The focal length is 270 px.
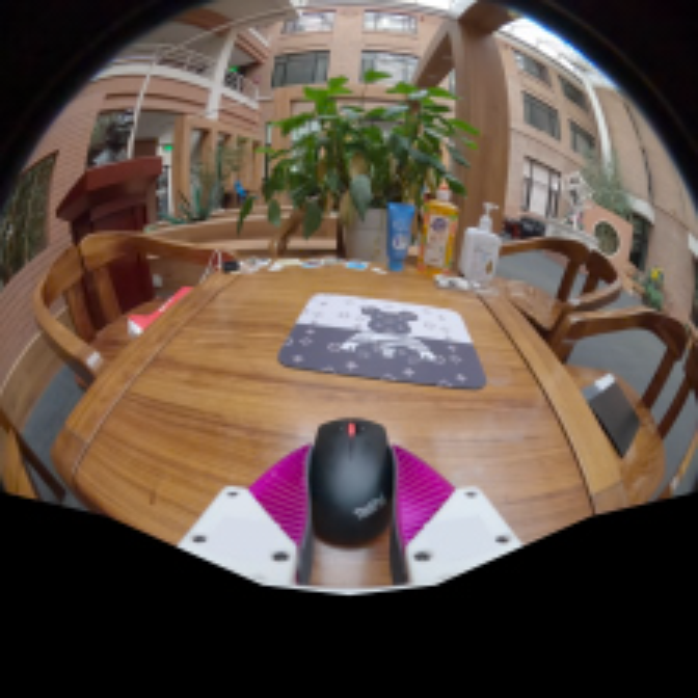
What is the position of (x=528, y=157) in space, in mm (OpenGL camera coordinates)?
(4980, 5318, -4764)

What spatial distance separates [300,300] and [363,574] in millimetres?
408

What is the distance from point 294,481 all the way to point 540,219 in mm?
7493

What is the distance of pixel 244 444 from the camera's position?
217 mm

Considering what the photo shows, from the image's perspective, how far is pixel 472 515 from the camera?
80 mm

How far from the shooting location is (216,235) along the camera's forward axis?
6.502 feet

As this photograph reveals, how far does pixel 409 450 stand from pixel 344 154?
1.029 metres

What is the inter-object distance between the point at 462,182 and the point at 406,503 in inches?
70.63

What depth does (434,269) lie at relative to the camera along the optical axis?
0.597 m

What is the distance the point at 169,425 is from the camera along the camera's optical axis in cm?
21.9

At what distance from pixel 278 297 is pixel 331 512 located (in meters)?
0.405

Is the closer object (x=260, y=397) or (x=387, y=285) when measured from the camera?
(x=260, y=397)

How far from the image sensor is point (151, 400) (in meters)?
0.241

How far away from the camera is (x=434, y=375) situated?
30.6cm

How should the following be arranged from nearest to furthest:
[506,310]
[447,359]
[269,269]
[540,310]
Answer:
[447,359] → [506,310] → [269,269] → [540,310]

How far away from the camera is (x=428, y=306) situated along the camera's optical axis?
458mm

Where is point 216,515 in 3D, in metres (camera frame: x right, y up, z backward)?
(-0.050, -0.063, -0.078)

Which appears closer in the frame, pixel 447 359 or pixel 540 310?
pixel 447 359

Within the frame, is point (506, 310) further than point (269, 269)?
No

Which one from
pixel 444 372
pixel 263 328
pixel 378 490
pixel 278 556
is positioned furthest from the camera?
pixel 263 328

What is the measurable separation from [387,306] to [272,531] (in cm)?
40.7

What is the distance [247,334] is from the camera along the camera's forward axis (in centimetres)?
36.1

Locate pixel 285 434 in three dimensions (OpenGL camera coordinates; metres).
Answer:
(-0.057, -0.077, -0.231)
